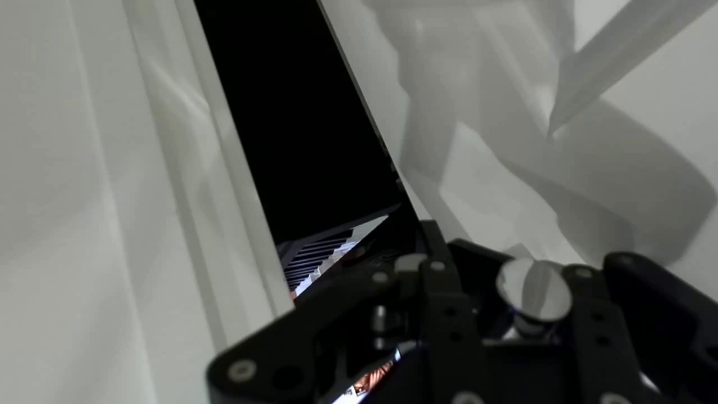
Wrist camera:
Seen from the camera, which is farther off, the surface at (497, 380) or the surface at (163, 364)?
Answer: surface at (163, 364)
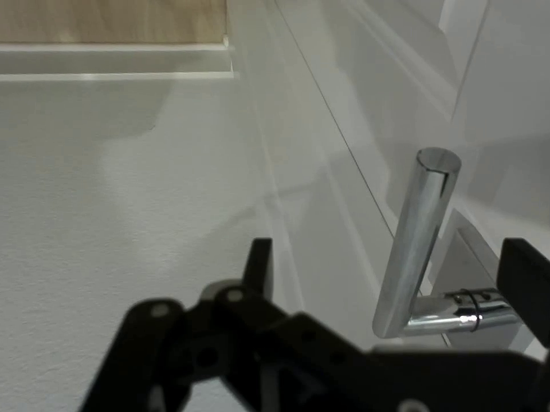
Seen from the camera, which is farther off, the surface at (542, 282) or the surface at (117, 85)?
Answer: surface at (117, 85)
